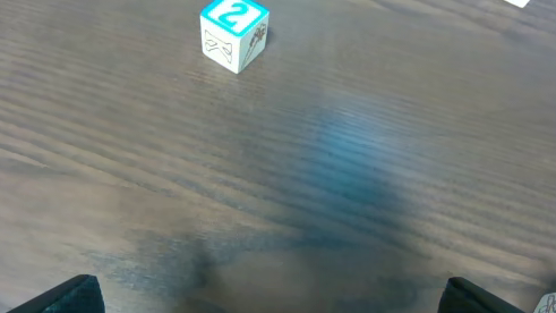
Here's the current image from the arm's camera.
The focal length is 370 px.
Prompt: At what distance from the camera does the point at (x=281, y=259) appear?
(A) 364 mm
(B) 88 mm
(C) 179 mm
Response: (C) 179 mm

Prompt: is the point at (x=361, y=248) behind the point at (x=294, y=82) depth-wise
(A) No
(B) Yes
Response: (A) No

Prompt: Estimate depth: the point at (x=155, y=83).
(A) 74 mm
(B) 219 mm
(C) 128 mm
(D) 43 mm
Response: (B) 219 mm

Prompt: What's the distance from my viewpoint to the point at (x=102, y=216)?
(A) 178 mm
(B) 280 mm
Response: (A) 178 mm

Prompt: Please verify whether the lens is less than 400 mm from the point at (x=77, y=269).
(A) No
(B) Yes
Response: (B) Yes

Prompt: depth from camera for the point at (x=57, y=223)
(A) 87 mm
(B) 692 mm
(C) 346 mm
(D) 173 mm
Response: (D) 173 mm

